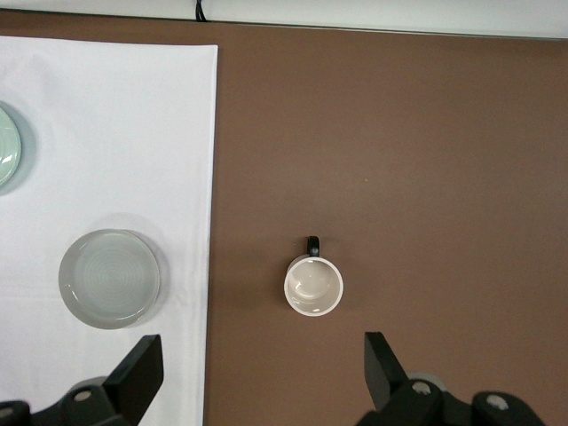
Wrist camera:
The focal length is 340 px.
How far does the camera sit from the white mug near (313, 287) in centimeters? 62.6cm
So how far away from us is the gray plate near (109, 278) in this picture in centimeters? 63.1cm
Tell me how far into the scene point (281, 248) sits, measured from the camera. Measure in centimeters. 63.3cm
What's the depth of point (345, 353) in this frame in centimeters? 63.5cm
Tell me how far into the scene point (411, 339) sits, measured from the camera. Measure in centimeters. 63.3cm
